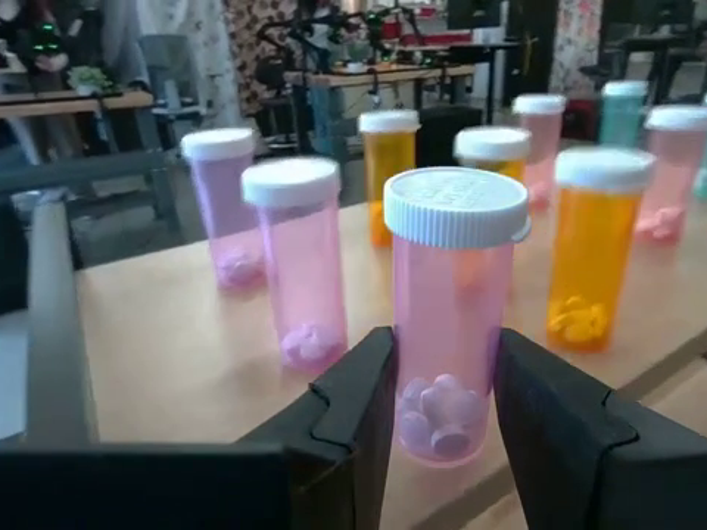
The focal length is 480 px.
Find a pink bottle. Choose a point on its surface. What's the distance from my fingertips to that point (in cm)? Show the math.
Where the fingertips would meet: at (452, 352), depth ≈ 11.0 cm
Pink bottle: at (454, 265), depth ≈ 8.7 cm
Forward = object depth - fingertip depth = 8.7 - 11.0 = -2.3 cm
Right of the fingertips ≈ -0.2 cm
Down from the fingertips ≈ -2.0 cm
Distance = sqrt(forward^2 + right^2 + down^2) = sqrt((-2.3)^2 + (-0.2)^2 + (-2.0)^2) = 3.1 cm
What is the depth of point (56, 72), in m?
2.285
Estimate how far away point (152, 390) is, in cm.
14.5
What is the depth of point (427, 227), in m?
0.083
